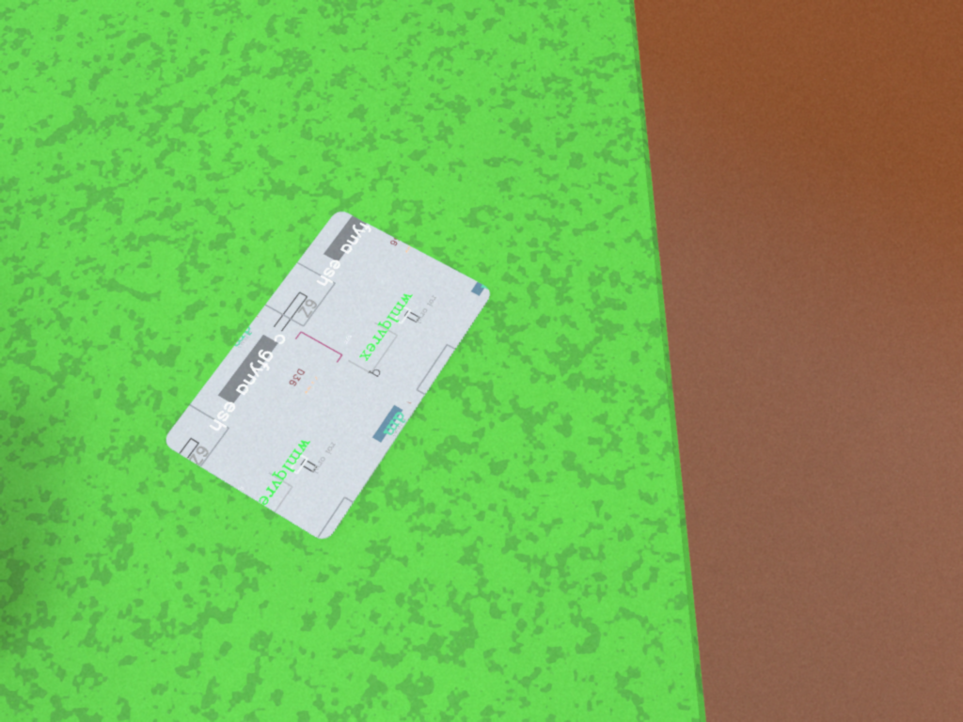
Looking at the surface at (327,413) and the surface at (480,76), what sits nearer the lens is the surface at (327,413).
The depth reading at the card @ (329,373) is 29.7cm.
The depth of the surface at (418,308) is 30.5cm.
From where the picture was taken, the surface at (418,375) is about 29.7cm away.
